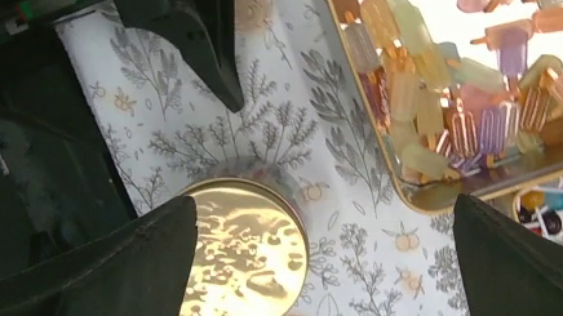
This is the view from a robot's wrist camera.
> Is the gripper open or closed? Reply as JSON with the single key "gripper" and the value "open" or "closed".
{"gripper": "open"}
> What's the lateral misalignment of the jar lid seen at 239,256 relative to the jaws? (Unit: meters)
left: 0.045 m
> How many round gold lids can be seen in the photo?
There is one round gold lid.
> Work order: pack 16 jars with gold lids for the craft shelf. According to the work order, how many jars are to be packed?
The work order calls for 16 jars.
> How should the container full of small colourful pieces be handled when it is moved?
Keep it level and move it slowly so that the loose pieces don't spill out.
